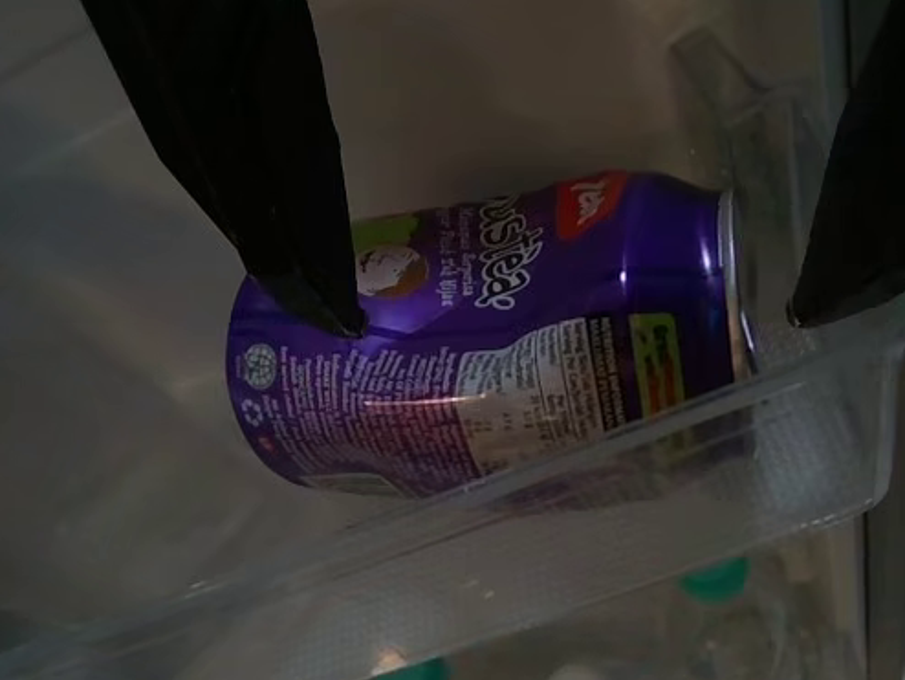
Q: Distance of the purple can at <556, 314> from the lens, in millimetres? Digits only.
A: 120
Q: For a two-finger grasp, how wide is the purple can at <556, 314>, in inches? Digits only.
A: 2.0
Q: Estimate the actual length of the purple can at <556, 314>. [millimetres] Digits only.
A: 97
